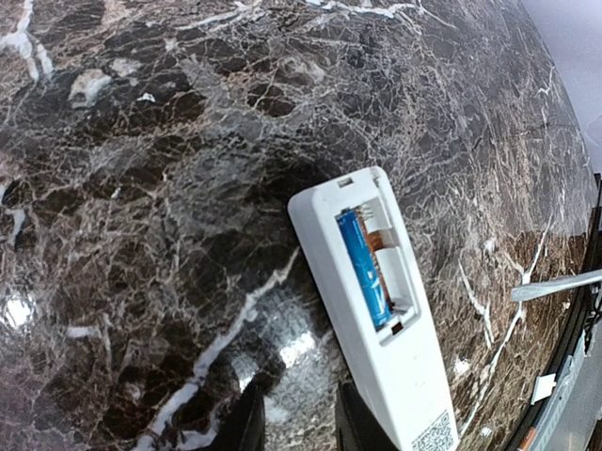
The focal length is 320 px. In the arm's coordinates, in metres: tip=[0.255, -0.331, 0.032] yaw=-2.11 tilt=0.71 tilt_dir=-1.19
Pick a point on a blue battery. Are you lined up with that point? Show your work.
Blue battery: pixel (358, 249)
Where the gripper would land if it went straight down: (275, 379)
Error right in the image ≈ 0.023 m
Error up in the image ≈ 0.047 m
Image right, in the arm's axes = (cos(yaw), sin(yaw)) = (cos(-2.11), sin(-2.11)) = (-0.513, -0.858)
Image up, in the arm's axes = (-sin(yaw), cos(yaw)) = (0.858, -0.513)
Move = error right × image right + error up × image up = 0.023 × (-0.513, -0.858) + 0.047 × (0.858, -0.513) = (0.029, -0.044) m
New position = tip + move = (0.255, -0.331) + (0.029, -0.044) = (0.284, -0.375) m
Distance to move = √(0.029² + (-0.044)²) = 0.053 m
Lined up (within 0.02 m)? 0.053 ≥ 0.02, so no
